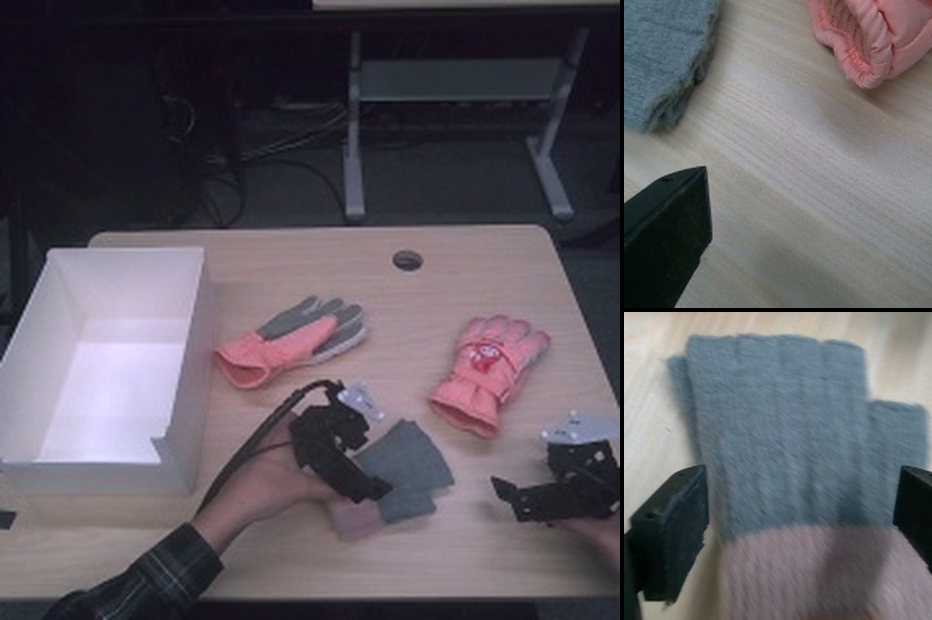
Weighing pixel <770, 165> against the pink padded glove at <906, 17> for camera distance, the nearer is the pink padded glove at <906, 17>.
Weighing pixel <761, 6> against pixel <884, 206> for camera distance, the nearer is pixel <884, 206>.
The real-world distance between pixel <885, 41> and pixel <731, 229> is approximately 82 mm.
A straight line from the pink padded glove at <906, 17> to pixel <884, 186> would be 59 mm long.
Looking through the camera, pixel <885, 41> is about 98 mm away.
